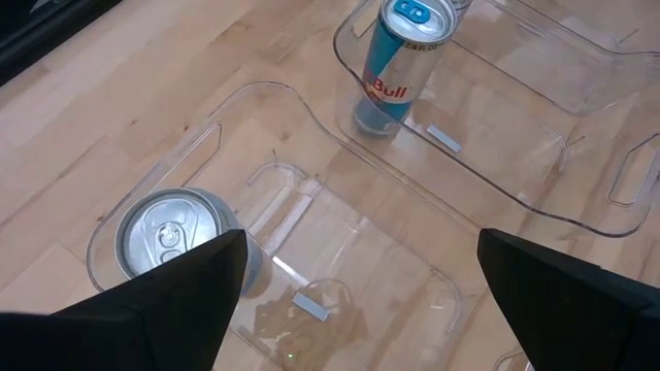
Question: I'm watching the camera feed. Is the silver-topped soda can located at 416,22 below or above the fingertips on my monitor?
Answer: In the photo, the silver-topped soda can located at 416,22 is above the fingertips.

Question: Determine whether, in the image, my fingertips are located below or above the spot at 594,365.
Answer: The fingertips appear above the spot at 594,365 in the image.

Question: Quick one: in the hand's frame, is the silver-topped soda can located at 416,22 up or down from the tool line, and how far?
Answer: Shift 8.5 cm up.

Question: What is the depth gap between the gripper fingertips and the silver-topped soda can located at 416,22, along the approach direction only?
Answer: Roughly 15.2 cm ahead of the tips.

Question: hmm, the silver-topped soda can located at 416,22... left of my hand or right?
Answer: Right, judging by the image.

